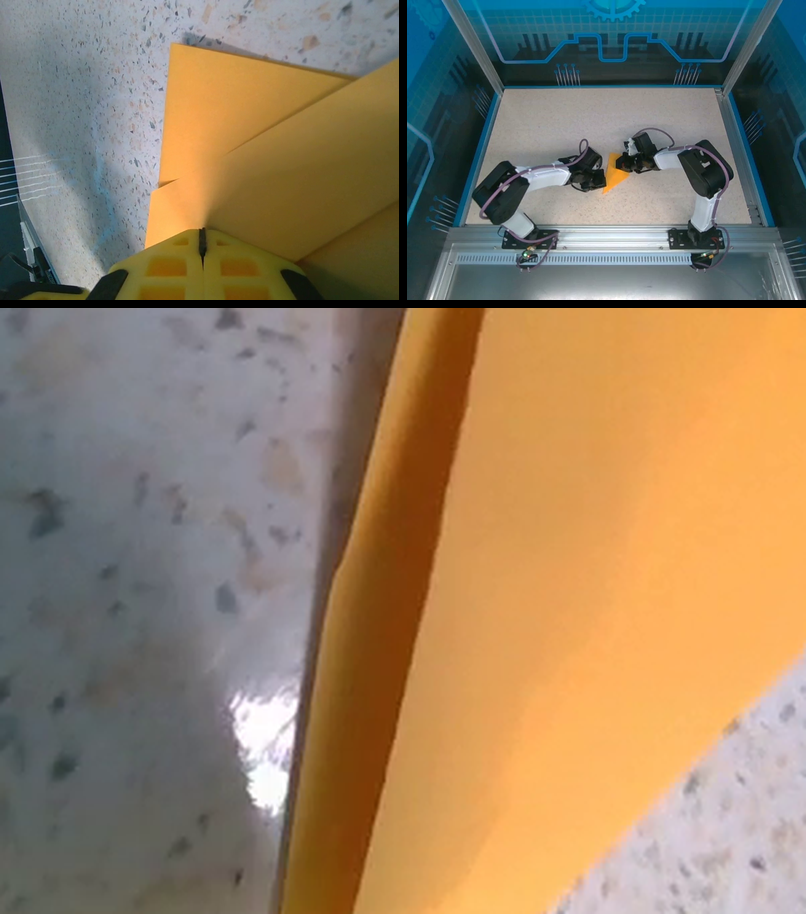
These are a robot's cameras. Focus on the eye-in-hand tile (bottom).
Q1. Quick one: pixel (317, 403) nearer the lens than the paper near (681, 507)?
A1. Yes.

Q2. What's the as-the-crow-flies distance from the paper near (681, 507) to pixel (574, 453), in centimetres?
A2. Roughly 1.7 centimetres.

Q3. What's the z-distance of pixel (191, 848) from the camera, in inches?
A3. Roughly 3.7 inches.

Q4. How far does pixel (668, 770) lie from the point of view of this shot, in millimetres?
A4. Roughly 125 millimetres.

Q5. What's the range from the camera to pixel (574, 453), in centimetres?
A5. Roughly 10.0 centimetres.

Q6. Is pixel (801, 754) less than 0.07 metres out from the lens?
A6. No.

